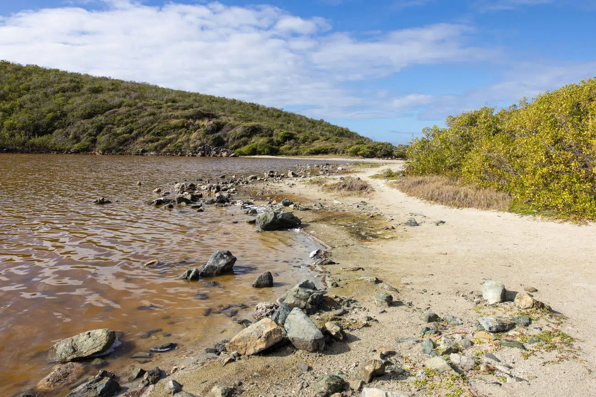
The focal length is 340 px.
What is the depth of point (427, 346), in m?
4.16
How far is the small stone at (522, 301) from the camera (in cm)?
506.6
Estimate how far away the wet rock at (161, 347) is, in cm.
468.0
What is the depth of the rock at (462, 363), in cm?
377.5
